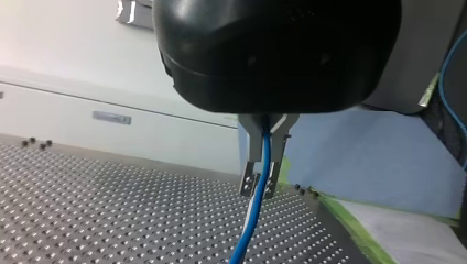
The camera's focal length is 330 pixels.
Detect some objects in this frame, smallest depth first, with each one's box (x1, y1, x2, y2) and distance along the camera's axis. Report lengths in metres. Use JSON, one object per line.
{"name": "green tape", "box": [319, 196, 395, 264], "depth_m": 0.524}
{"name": "green tape", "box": [278, 155, 291, 185], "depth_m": 0.722}
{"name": "blue sheet", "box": [285, 108, 466, 218], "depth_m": 0.972}

